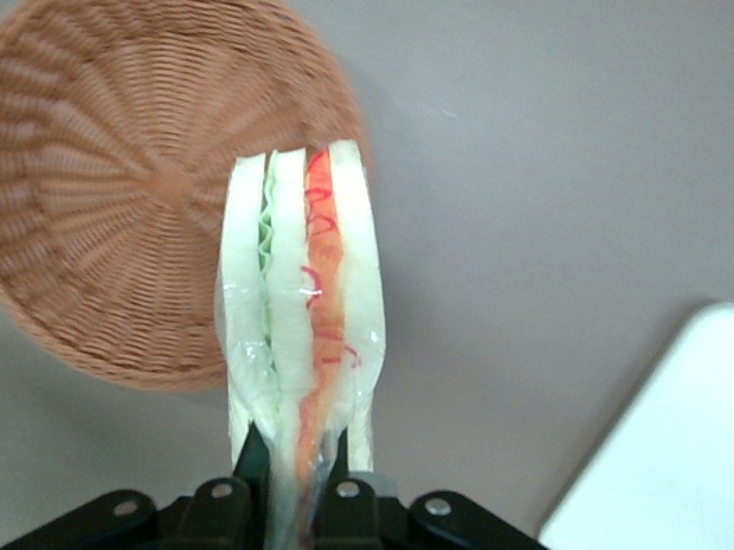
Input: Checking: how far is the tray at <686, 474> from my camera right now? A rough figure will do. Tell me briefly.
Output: Relative to the camera, the tray at <686, 474> sits at a depth of 45 centimeters.
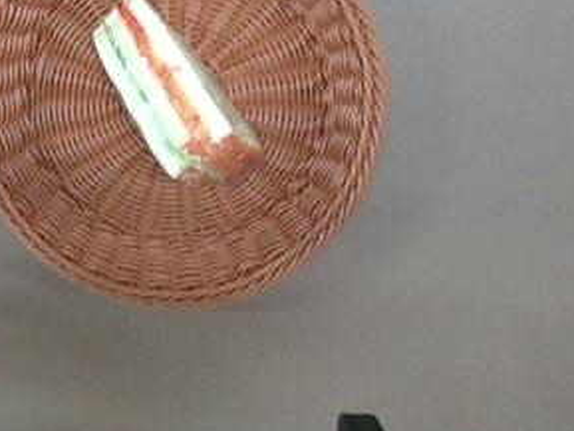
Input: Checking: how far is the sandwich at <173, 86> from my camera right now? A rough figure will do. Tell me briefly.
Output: Relative to the camera, the sandwich at <173, 86> sits at a depth of 47 centimeters.
